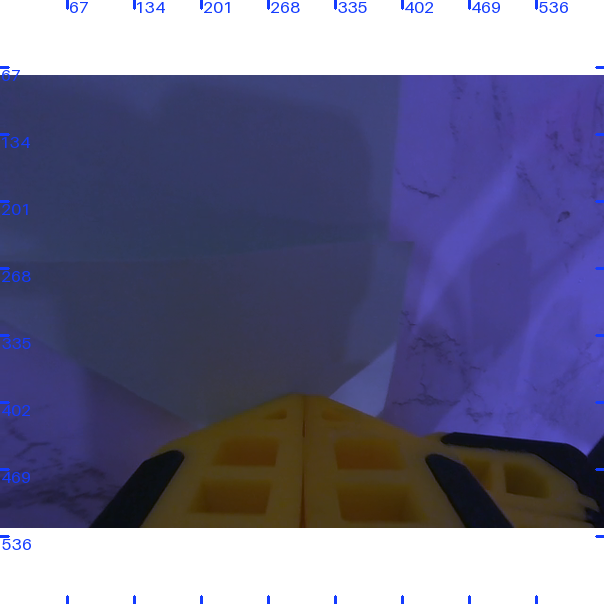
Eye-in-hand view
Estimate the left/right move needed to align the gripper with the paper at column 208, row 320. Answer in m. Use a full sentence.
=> Measured sideways from the fingers, the position of the paper at column 208, row 320 is 0.020m to the left.
